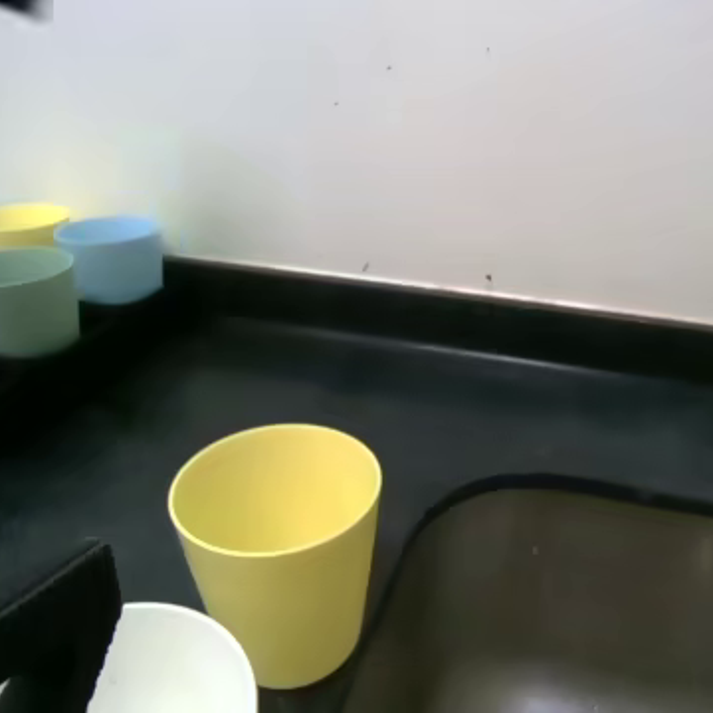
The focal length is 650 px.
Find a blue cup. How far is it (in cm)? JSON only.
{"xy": [109, 244], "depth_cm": 47.4}
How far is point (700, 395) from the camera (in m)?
0.465
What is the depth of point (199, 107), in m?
0.498
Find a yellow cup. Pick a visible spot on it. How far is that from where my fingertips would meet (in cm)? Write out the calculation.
Where the fingertips would meet: at (432, 562), depth ≈ 9.9 cm
Yellow cup: at (278, 492), depth ≈ 28.4 cm
Ahead = object depth - fingertip depth = 28.4 - 9.9 = 18.5 cm
Right of the fingertips ≈ -6.7 cm
Down from the fingertips ≈ 2.6 cm
Total distance = √(ahead² + right² + down²) = √(18.5² + (-6.7)² + 2.6²) = 19.8 cm
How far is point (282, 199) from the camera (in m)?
0.515
